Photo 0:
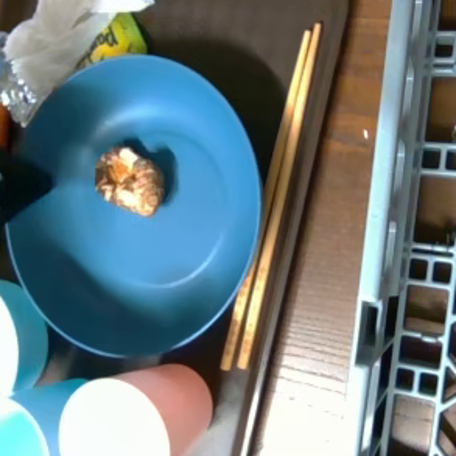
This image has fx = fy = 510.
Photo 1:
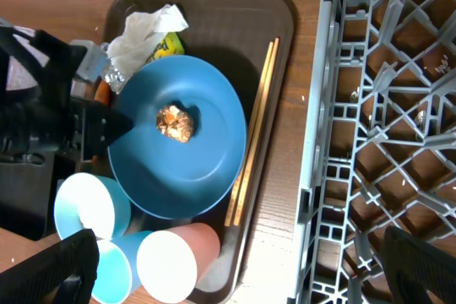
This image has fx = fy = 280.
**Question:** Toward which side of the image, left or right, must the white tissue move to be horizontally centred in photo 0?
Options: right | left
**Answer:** right

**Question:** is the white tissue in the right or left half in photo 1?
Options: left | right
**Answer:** left

